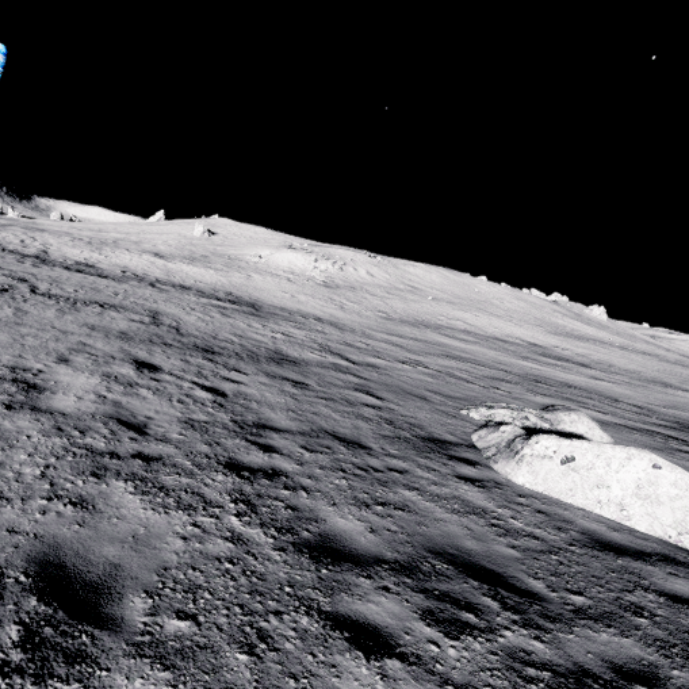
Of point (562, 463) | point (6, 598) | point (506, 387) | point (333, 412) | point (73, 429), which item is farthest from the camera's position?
point (506, 387)

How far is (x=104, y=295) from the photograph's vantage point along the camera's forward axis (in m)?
20.2

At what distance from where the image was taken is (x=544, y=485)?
8.04m

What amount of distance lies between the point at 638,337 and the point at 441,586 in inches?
3684

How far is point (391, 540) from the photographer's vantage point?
531 cm

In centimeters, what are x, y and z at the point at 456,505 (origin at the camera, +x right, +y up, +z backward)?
(166, -242, -673)

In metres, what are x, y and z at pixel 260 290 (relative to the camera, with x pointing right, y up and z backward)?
(-7.91, 5.06, -39.66)

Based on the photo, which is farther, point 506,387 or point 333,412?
point 506,387

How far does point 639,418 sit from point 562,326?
1696 inches

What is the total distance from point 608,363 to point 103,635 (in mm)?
45310

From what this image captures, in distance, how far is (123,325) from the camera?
14826 mm

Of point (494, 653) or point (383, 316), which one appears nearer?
point (494, 653)

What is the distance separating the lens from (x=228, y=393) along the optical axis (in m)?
10.0

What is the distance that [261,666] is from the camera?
3085mm

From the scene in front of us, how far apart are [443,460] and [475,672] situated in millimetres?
5291

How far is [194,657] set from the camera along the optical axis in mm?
3032

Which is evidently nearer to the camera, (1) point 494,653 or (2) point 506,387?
(1) point 494,653

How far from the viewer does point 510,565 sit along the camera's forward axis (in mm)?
5311

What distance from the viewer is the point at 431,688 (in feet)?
10.6

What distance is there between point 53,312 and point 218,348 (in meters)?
6.03

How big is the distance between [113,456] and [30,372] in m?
4.24

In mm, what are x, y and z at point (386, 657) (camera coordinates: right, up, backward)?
(312, -2428, -3441)

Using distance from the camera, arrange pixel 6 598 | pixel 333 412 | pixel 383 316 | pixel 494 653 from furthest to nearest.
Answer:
pixel 383 316
pixel 333 412
pixel 494 653
pixel 6 598
